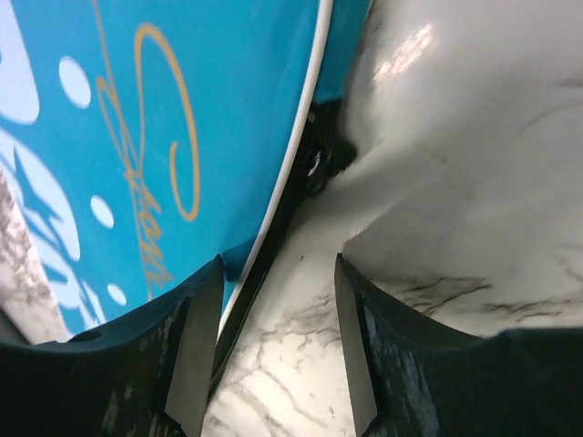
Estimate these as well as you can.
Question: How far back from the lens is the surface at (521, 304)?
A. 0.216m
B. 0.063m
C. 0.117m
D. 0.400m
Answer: C

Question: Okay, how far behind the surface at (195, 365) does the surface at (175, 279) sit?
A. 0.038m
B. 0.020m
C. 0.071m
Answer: C

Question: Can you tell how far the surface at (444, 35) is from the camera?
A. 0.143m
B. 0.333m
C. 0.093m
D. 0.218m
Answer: C

